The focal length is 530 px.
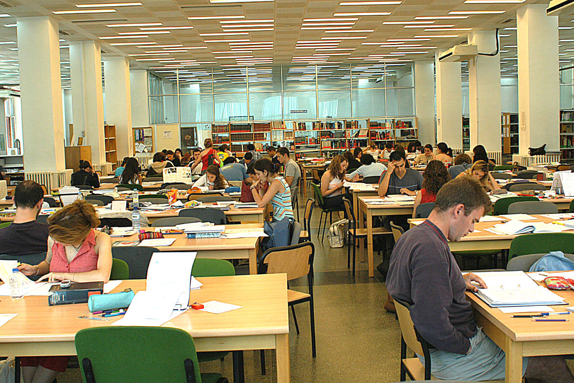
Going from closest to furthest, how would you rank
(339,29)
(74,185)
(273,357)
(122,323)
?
(122,323), (273,357), (74,185), (339,29)

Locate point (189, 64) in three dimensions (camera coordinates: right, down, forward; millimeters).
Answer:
(-3384, -4394, 18297)

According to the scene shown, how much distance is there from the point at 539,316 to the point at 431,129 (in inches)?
707

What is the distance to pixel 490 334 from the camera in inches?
95.0

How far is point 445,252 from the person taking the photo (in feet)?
7.95

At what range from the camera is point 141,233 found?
4.34 metres

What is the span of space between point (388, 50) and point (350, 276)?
12291mm

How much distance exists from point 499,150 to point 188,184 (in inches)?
367

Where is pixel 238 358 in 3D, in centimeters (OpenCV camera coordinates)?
(-25, 86, 273)

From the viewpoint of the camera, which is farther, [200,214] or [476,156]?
[476,156]

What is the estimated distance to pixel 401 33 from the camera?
45.3 feet

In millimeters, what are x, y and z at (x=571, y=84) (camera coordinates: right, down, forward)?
(11661, -4384, 21688)

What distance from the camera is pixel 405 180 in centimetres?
687

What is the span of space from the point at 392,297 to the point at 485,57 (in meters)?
13.4

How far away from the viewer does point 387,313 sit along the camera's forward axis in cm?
462

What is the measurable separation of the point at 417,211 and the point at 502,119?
17192 mm

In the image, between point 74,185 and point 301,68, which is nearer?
point 74,185

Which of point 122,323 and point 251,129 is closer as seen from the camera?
point 122,323

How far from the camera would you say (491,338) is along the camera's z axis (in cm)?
240

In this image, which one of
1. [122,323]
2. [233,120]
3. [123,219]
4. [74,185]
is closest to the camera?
[122,323]

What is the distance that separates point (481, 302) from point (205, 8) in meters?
9.37

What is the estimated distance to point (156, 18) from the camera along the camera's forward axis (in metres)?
11.2

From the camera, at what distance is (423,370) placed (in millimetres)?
2561
